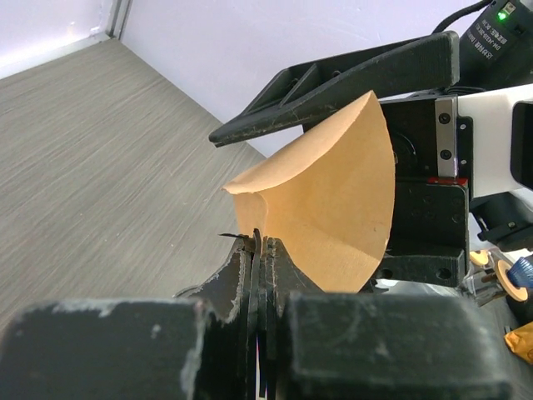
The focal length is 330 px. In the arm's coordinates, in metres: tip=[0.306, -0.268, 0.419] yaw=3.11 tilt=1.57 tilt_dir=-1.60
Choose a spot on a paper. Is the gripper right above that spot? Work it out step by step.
Paper: pixel (321, 224)
Going straight down, the gripper lands at: (105, 388)
Offset right in the picture ≈ 0.027 m
Offset up in the picture ≈ 0.012 m
Picture right, in the arm's axes = (cos(yaw), sin(yaw)) = (cos(3.11), sin(3.11)) = (-1.000, 0.032)
Picture up, in the arm's axes = (-sin(yaw), cos(yaw)) = (-0.032, -1.000)
Move = offset right * picture right + offset up * picture up = 0.027 * (-1.000, 0.032) + 0.012 * (-0.032, -1.000) = (-0.027, -0.011) m
New position = tip + move = (0.306, -0.268) + (-0.027, -0.011) = (0.279, -0.279) m
Distance to move = sqrt((-0.027)^2 + (-0.011)^2) = 0.029 m
Lined up (within 0.02 m)? 0.029 >= 0.02, so no
